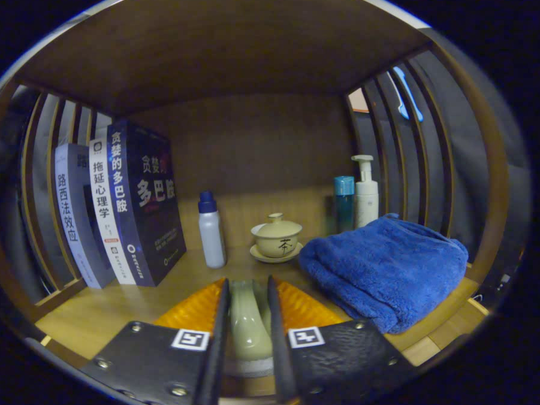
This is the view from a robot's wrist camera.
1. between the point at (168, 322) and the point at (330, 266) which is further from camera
point at (330, 266)
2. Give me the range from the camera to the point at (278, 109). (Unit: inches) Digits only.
14.5
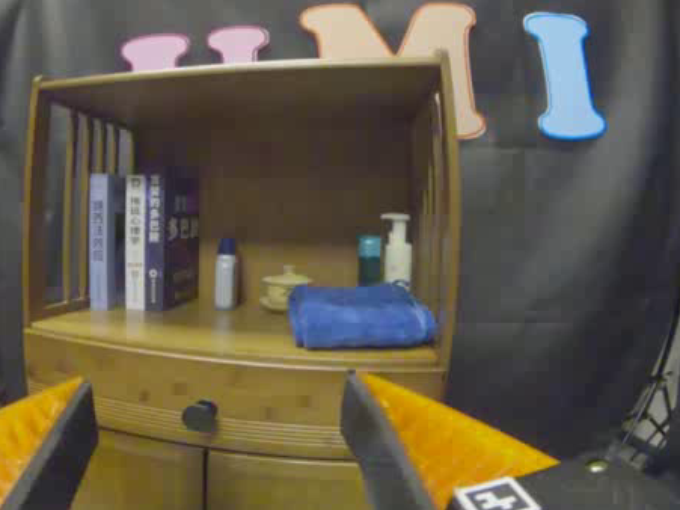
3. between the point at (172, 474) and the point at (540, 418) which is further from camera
point at (540, 418)
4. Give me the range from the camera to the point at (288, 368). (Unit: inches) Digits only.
21.4
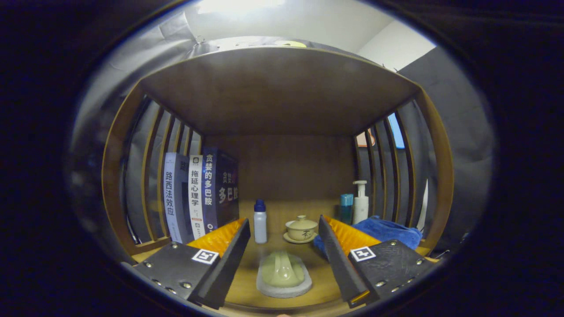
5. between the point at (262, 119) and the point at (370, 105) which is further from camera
point at (262, 119)
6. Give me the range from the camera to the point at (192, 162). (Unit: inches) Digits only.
10.5
